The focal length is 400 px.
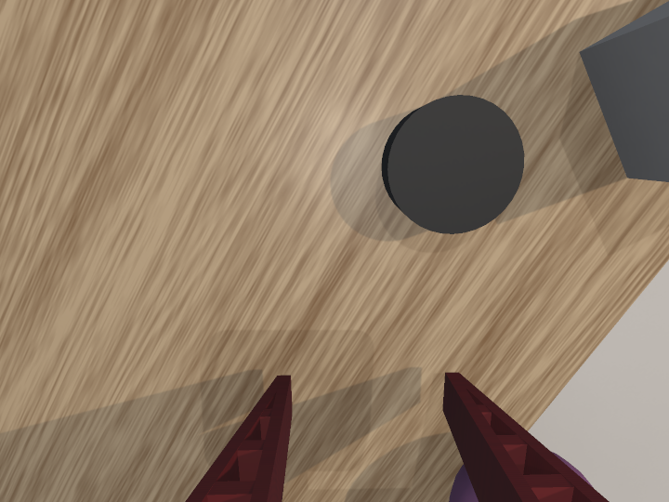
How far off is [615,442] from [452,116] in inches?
4.52

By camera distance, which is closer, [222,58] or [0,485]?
[222,58]

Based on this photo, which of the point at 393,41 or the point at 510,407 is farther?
the point at 510,407

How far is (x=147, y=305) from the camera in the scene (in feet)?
0.369

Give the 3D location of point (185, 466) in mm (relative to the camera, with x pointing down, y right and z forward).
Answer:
(68, -47, 126)

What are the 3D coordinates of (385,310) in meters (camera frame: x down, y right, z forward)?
(0.017, 0.014, 0.113)

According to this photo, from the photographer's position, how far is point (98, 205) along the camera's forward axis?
10.6 cm

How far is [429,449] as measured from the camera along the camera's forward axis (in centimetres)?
12.4

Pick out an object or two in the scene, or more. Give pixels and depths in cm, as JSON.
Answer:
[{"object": "cap", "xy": [453, 164], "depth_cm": 9.0}]

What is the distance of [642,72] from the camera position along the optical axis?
0.268 feet

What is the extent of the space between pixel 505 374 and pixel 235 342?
7.9 cm

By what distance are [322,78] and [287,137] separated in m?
0.016

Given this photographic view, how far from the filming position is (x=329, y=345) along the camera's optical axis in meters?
0.115

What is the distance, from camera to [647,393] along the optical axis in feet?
0.396

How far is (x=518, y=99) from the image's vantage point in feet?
0.324

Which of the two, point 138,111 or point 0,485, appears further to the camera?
point 0,485

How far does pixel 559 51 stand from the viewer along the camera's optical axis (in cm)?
9.6

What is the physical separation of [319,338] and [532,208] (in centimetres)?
6.8
